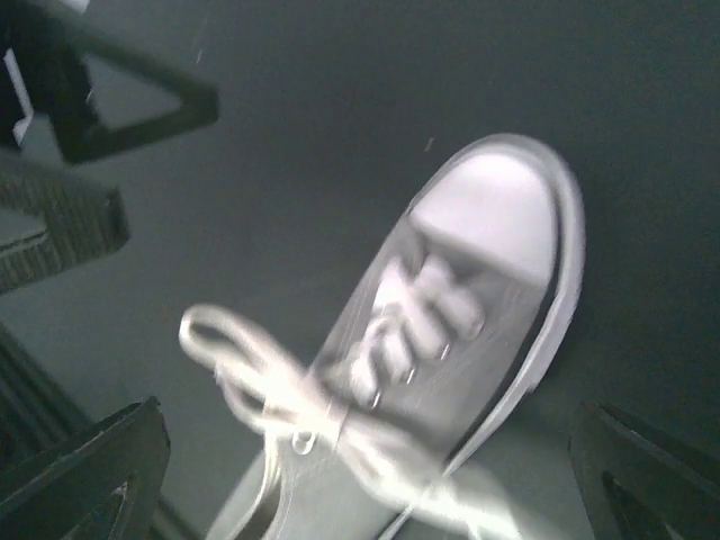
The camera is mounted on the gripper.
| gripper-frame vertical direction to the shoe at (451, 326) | down |
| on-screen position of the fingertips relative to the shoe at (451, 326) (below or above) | below |
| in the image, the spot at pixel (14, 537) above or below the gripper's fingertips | below |
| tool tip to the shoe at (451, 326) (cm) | 8.7 |
